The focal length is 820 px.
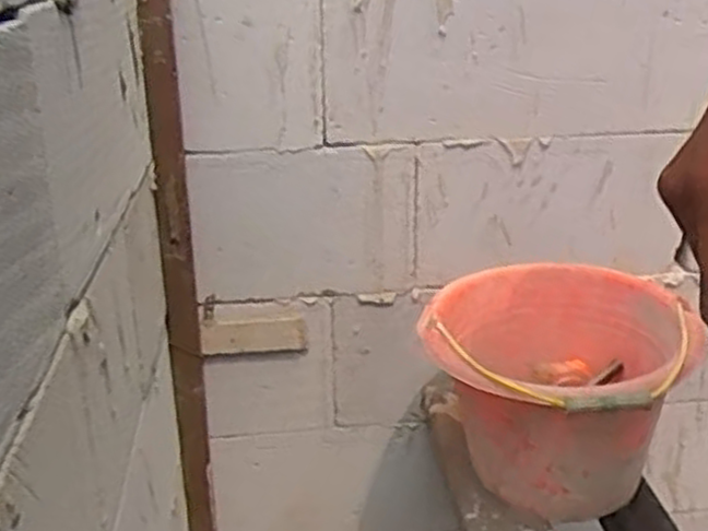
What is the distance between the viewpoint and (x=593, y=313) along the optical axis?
38.82 inches

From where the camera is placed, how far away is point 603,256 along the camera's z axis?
1129 millimetres

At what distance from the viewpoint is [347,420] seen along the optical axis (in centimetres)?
118.3

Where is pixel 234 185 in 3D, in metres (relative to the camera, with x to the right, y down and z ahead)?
(-0.151, -0.101, 1.031)

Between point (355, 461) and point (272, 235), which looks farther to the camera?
point (355, 461)

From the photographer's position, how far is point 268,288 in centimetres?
109.8

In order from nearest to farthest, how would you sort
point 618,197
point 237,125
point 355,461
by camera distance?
point 237,125, point 618,197, point 355,461

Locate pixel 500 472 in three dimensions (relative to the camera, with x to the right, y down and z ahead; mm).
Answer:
(157, 220, 877)

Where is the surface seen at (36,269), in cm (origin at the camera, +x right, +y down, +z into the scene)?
(-19.3, 0.2, 50.1)

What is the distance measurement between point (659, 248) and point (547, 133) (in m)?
0.247

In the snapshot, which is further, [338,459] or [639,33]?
[338,459]

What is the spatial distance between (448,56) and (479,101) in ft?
0.234

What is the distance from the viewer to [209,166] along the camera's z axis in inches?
39.81

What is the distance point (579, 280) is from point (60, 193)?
2.126 ft

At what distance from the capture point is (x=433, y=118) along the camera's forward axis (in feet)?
3.408

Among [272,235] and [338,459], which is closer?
[272,235]

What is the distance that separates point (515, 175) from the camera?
1.077 meters

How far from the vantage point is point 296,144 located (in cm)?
103.2

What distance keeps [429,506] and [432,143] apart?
0.580 meters

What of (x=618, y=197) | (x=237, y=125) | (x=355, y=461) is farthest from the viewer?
(x=355, y=461)

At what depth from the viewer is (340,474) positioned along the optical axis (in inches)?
48.36

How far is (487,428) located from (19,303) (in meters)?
0.512

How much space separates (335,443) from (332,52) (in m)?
0.557
